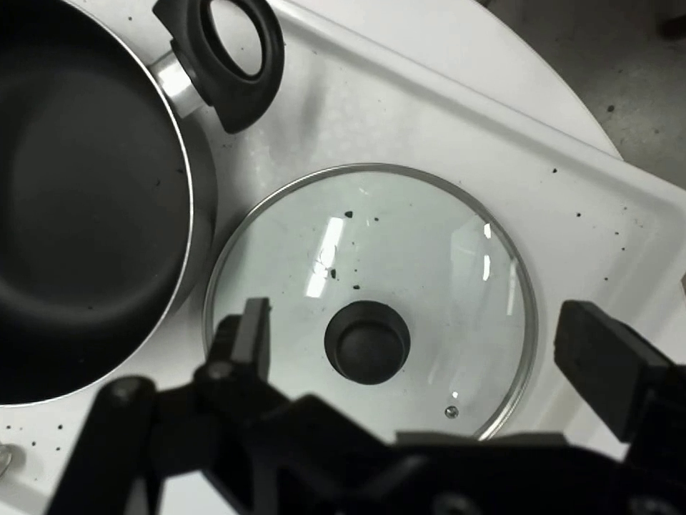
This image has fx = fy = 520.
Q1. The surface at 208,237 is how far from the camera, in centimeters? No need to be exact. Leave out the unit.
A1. 34

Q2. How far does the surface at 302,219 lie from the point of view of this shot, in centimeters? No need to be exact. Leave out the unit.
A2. 39

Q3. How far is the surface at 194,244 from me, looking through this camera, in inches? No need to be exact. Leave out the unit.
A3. 12

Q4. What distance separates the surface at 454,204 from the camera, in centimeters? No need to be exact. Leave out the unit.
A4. 39

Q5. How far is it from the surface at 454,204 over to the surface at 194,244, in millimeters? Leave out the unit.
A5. 192

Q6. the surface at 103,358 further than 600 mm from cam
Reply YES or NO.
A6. NO

